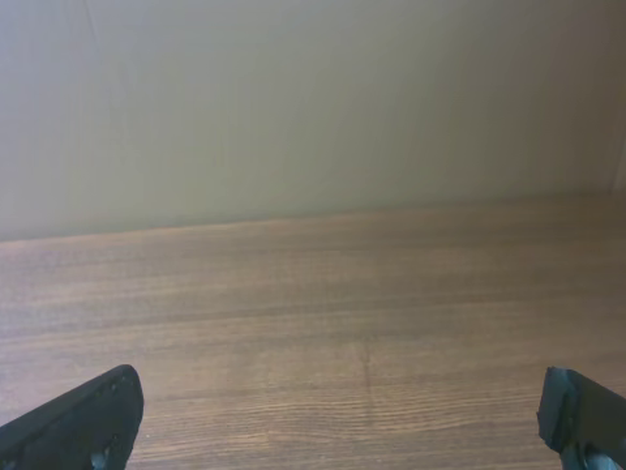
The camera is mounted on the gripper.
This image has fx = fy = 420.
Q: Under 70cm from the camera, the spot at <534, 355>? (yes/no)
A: Yes.
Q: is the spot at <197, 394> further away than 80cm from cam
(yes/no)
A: No.
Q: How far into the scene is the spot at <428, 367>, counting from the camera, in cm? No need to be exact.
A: 34cm.
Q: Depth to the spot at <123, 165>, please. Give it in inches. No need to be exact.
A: 24in.
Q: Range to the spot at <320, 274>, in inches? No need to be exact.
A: 19in.
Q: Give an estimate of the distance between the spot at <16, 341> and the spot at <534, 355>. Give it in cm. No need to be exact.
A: 48cm.
